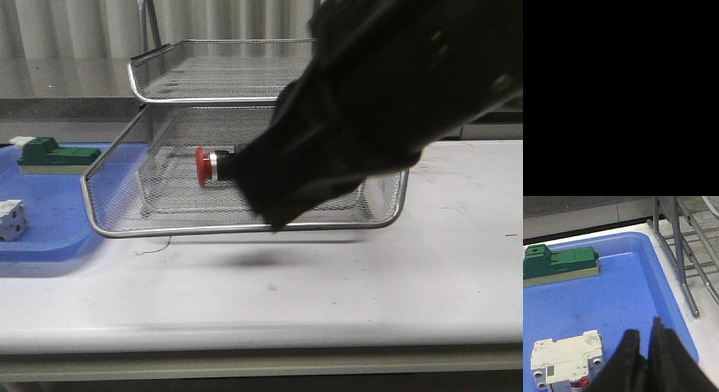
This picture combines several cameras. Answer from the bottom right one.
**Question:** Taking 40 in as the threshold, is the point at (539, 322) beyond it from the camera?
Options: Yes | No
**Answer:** No

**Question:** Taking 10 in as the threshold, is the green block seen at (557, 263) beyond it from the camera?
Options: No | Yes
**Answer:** Yes

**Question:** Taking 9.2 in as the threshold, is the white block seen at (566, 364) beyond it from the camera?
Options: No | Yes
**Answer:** Yes

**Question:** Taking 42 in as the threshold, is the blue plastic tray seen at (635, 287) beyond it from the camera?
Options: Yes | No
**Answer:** No

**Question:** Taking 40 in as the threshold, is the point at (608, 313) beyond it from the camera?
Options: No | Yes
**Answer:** No

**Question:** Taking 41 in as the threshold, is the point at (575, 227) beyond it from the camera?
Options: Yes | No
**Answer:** No

